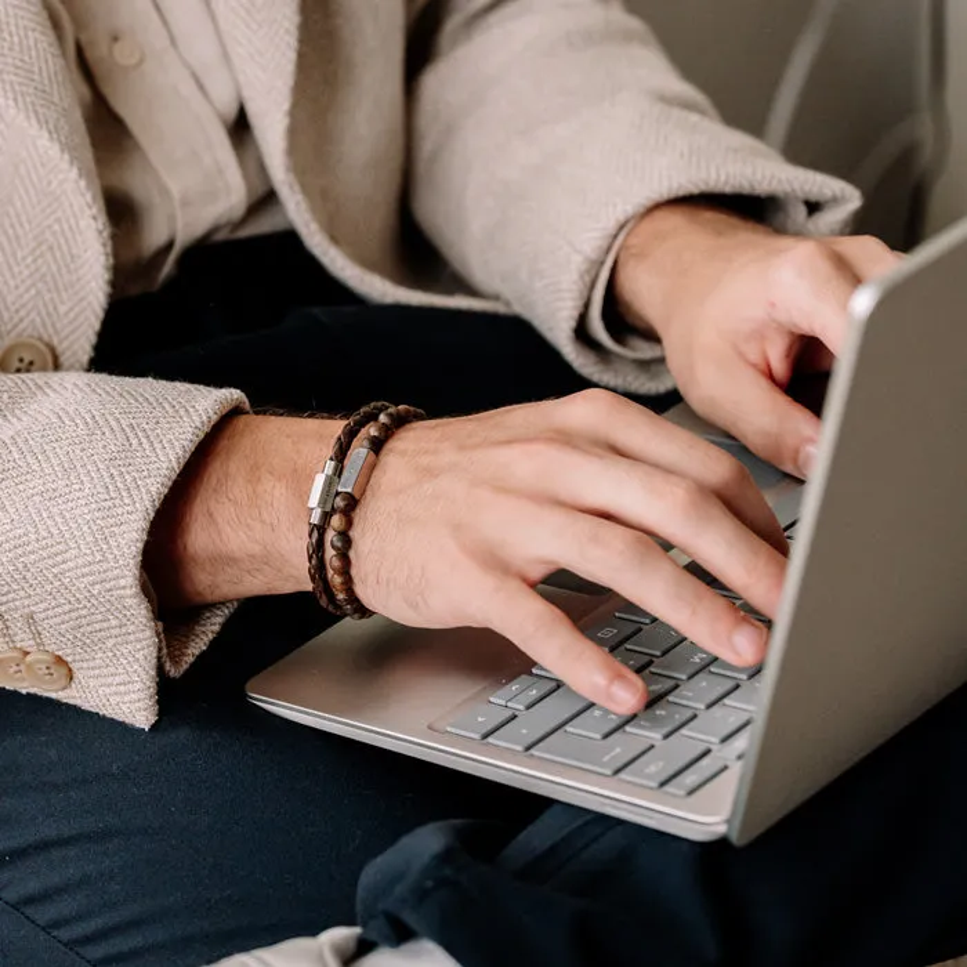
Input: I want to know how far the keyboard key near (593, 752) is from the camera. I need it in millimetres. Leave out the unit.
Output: 675
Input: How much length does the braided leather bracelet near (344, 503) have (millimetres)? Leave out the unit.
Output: 70
